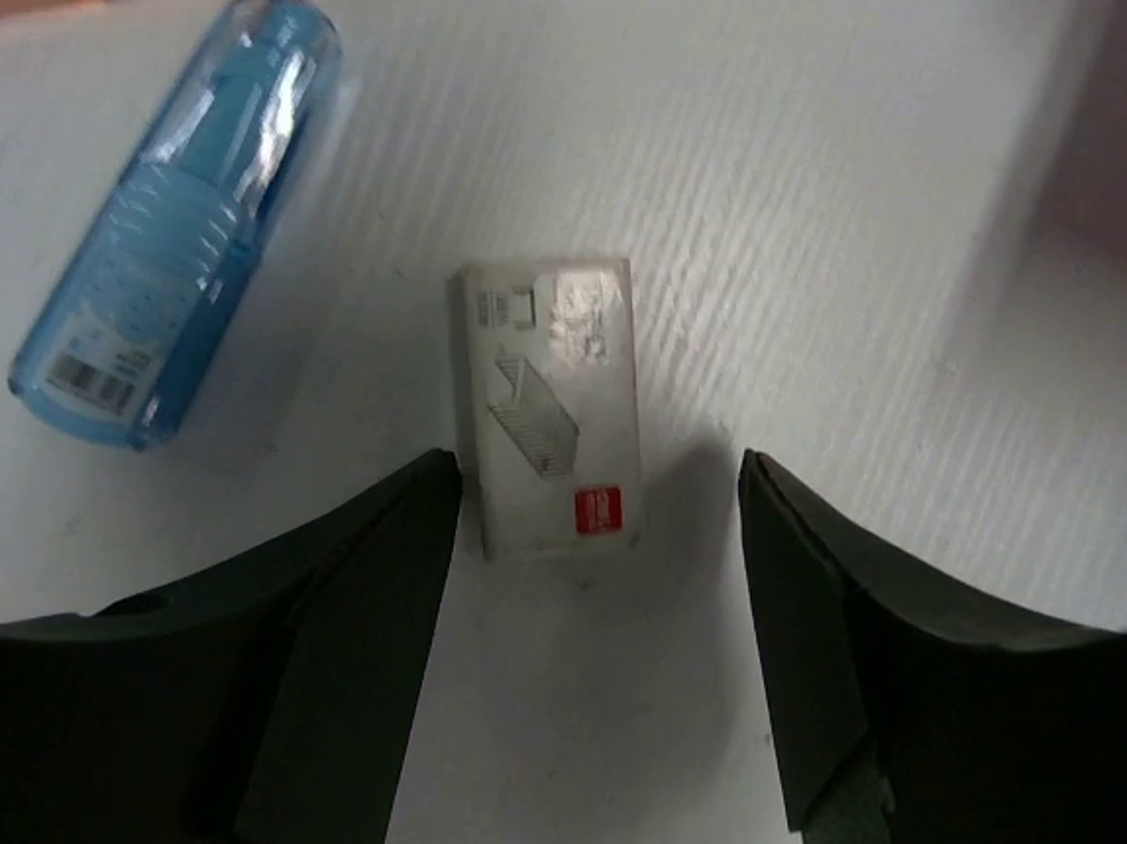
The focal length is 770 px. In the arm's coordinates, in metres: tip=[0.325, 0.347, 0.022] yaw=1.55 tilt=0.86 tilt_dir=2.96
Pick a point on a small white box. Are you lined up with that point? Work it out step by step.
Small white box: pixel (552, 358)
Going straight down, the gripper lands at: (596, 470)
Gap right in the image ≈ -0.009 m
Gap up in the image ≈ 0.022 m
Image right, in the arm's axes = (cos(yaw), sin(yaw)) = (cos(1.55), sin(1.55)) = (0.021, 1.000)
Image up, in the arm's axes = (-sin(yaw), cos(yaw)) = (-1.000, 0.021)
Move = gap right × image right + gap up × image up = -0.009 × (0.021, 1.000) + 0.022 × (-1.000, 0.021) = (-0.022, -0.009) m
New position = tip + move = (0.325, 0.347) + (-0.022, -0.009) = (0.303, 0.338) m
Distance to move = √((-0.022)² + (-0.009)²) = 0.024 m
Lined up (within 0.02 m)? 0.024 ≥ 0.02, so no
